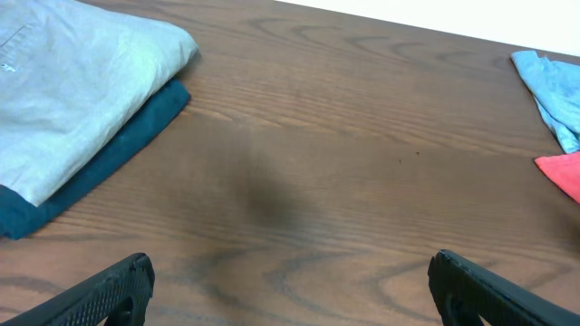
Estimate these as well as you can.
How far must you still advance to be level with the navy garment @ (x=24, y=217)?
The navy garment @ (x=24, y=217) is 16.0 cm ahead.
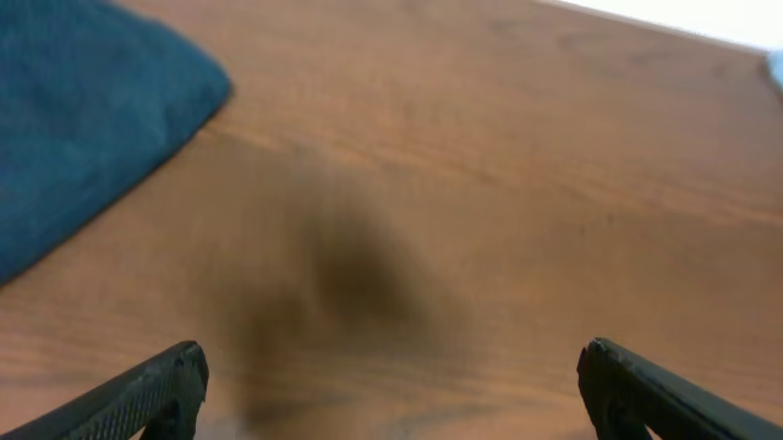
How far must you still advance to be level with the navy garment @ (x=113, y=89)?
The navy garment @ (x=113, y=89) is 21.7 cm ahead.
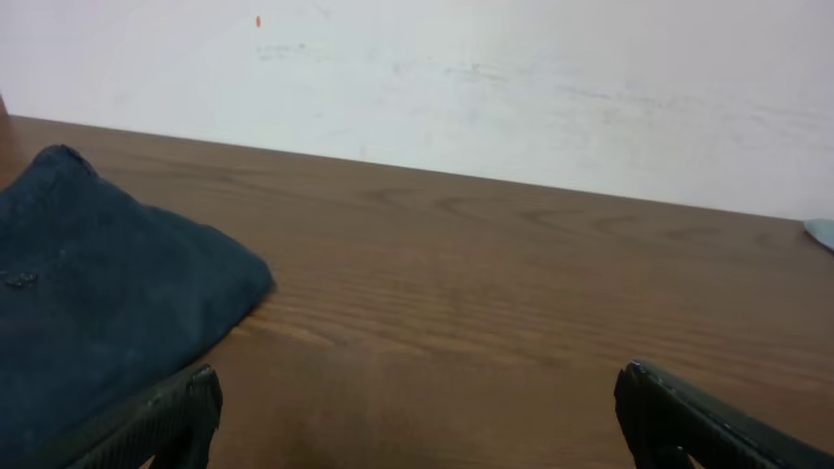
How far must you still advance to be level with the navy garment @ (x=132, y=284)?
The navy garment @ (x=132, y=284) is 16.8 cm ahead.
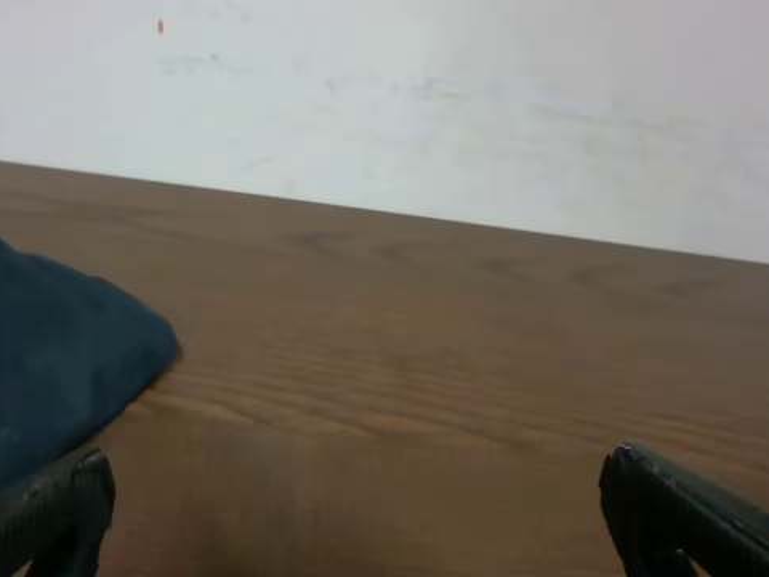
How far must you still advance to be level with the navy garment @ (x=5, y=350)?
The navy garment @ (x=5, y=350) is 16.9 cm ahead.
